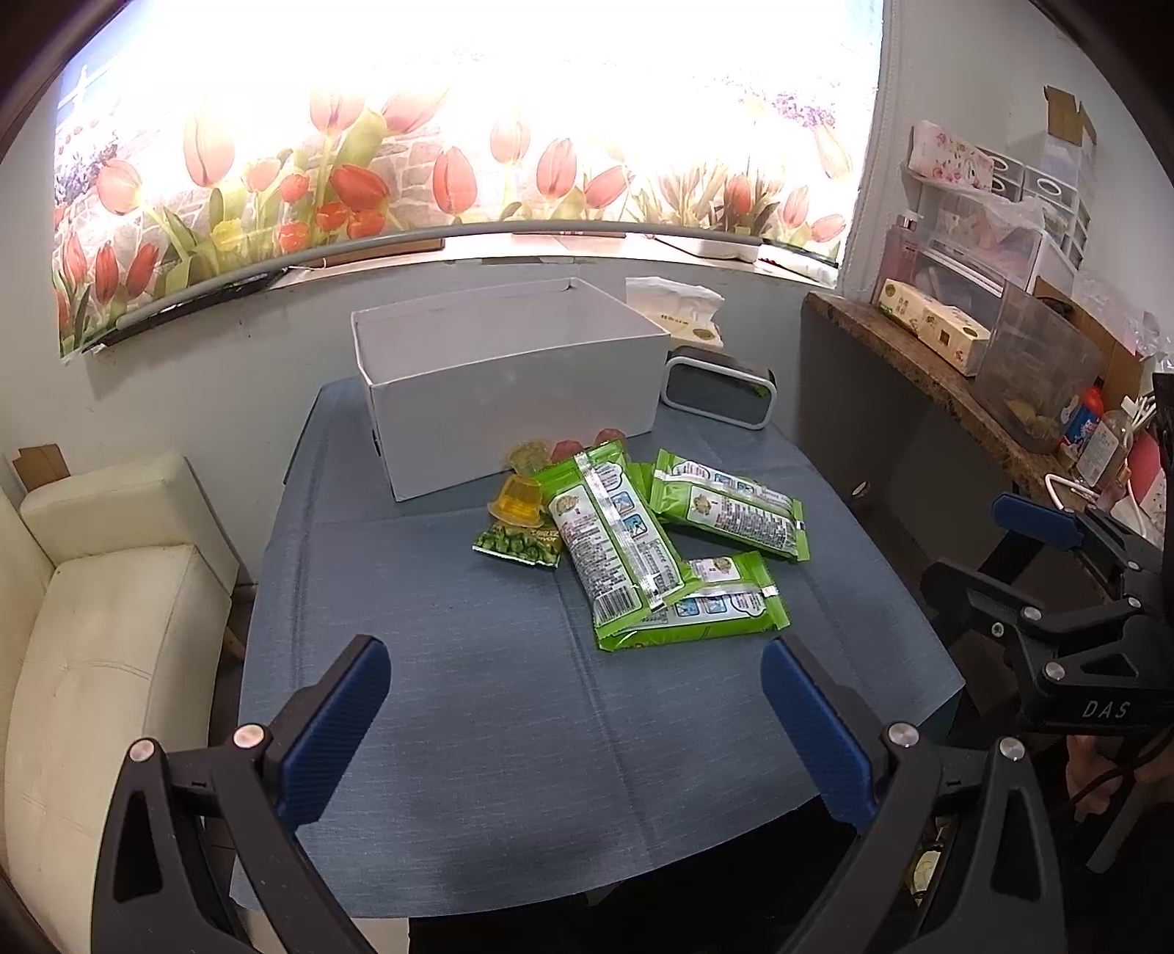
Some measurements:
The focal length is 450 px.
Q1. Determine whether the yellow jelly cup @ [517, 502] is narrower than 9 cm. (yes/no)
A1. yes

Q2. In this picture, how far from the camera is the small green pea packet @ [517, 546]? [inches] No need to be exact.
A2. 13 in

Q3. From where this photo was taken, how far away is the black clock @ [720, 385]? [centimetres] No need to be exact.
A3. 50 cm

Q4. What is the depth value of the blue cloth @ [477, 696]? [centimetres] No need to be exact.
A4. 27 cm

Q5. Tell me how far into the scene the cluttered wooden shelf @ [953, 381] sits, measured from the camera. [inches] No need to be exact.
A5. 20 in

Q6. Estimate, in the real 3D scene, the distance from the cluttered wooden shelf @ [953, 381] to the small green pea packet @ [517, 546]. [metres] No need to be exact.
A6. 0.68 m

